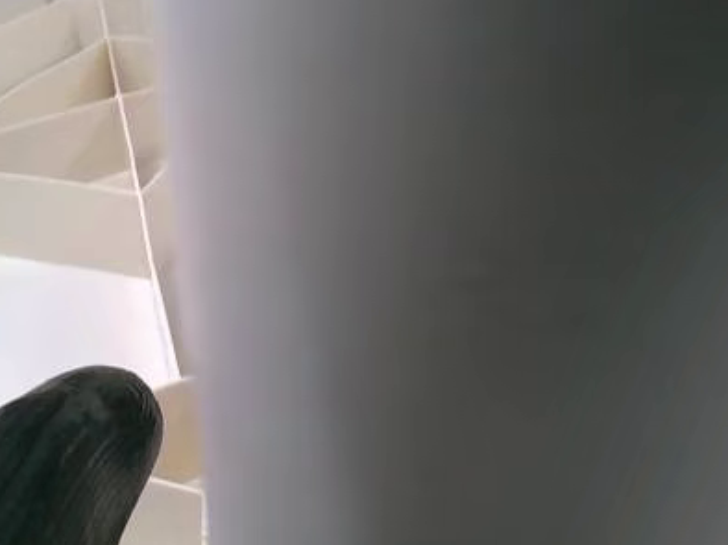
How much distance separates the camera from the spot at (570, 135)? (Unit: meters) 0.055m.
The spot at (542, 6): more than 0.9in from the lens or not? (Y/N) Y.
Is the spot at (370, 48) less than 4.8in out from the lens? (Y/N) Y.
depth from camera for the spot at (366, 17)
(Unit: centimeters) 6.2cm.
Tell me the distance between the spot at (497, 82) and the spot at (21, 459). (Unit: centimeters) 5.1cm.
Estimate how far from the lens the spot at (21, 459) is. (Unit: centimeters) 6.3cm.
